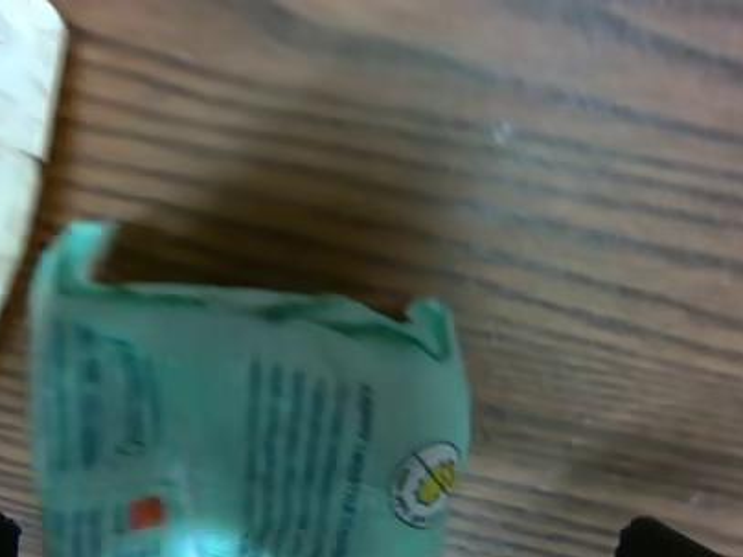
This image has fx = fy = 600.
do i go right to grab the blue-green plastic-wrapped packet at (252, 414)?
Nope

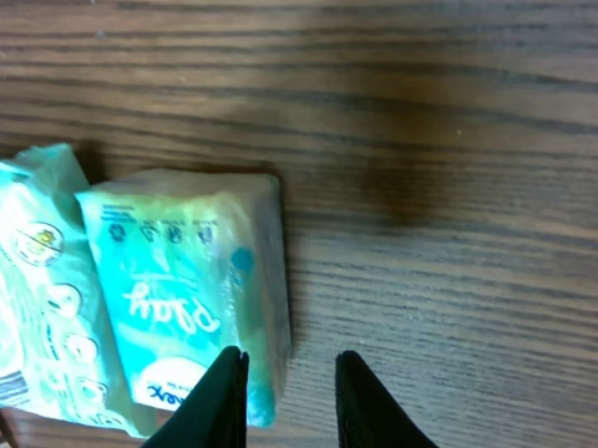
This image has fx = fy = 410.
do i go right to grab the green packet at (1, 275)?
Nope

